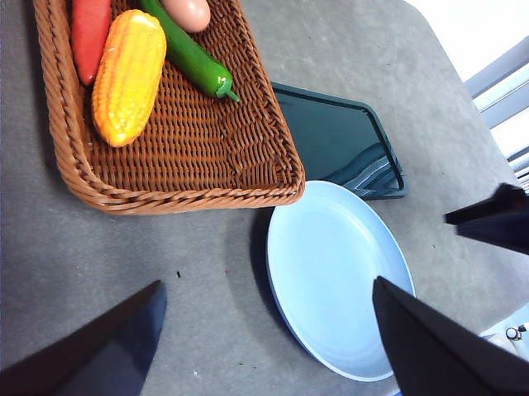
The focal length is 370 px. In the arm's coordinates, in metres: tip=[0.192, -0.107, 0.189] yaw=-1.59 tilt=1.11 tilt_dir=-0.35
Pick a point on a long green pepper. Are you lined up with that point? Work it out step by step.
Long green pepper: pixel (190, 55)
Going straight down, the gripper lands at: (122, 386)
Error right in the image ≈ -0.017 m, ignoring height (the point only appears right of the landing spot because of the viewpoint)
Error up in the image ≈ 0.282 m
Image right, in the arm's axes = (cos(yaw), sin(yaw)) = (cos(-1.59), sin(-1.59)) = (-0.019, -1.000)
Image up, in the arm's axes = (-sin(yaw), cos(yaw)) = (1.000, -0.019)
Move = error right · image right + error up · image up = -0.017 · (-0.019, -1.000) + 0.282 · (1.000, -0.019) = (0.282, 0.012) m
New position = tip + move = (0.192, -0.107) + (0.282, 0.012) = (0.474, -0.095) m
Distance to move = √(0.282² + 0.012²) = 0.282 m
Lined up (within 0.02 m)? 0.282 ≥ 0.02, so no
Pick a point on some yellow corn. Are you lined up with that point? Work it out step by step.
Yellow corn: pixel (128, 76)
Going straight down, the gripper lands at: (122, 386)
Error right in the image ≈ -0.062 m
Error up in the image ≈ 0.195 m
Image right, in the arm's axes = (cos(yaw), sin(yaw)) = (cos(-1.59), sin(-1.59)) = (-0.019, -1.000)
Image up, in the arm's axes = (-sin(yaw), cos(yaw)) = (1.000, -0.019)
Move = error right · image right + error up · image up = -0.062 · (-0.019, -1.000) + 0.195 · (1.000, -0.019) = (0.196, 0.058) m
New position = tip + move = (0.192, -0.107) + (0.196, 0.058) = (0.388, -0.049) m
Distance to move = √(0.196² + 0.058²) = 0.204 m
Lined up (within 0.02 m)? 0.204 ≥ 0.02, so no
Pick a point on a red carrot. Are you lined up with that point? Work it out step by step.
Red carrot: pixel (90, 33)
Going straight down, the gripper lands at: (122, 386)
Error right in the image ≈ -0.099 m
Error up in the image ≈ 0.239 m
Image right, in the arm's axes = (cos(yaw), sin(yaw)) = (cos(-1.59), sin(-1.59)) = (-0.019, -1.000)
Image up, in the arm's axes = (-sin(yaw), cos(yaw)) = (1.000, -0.019)
Move = error right · image right + error up · image up = -0.099 · (-0.019, -1.000) + 0.239 · (1.000, -0.019) = (0.241, 0.094) m
New position = tip + move = (0.192, -0.107) + (0.241, 0.094) = (0.433, -0.013) m
Distance to move = √(0.241² + 0.094²) = 0.259 m
Lined up (within 0.02 m)? 0.259 ≥ 0.02, so no
